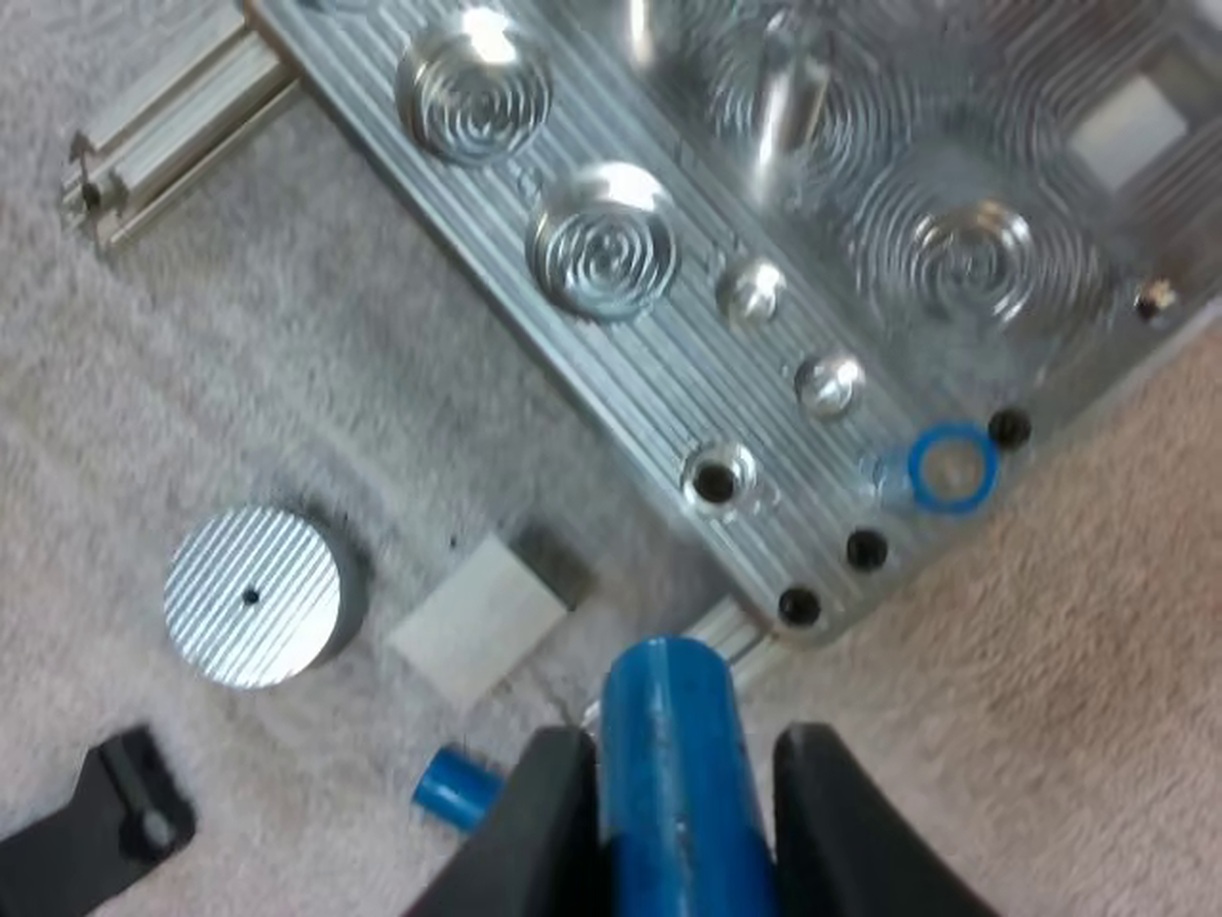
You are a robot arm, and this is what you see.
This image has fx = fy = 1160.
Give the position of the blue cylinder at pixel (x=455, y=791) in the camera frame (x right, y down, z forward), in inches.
[-1.9, 3.6, 13.2]
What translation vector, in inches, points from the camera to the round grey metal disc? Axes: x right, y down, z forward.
[-4.1, 1.2, 12.9]
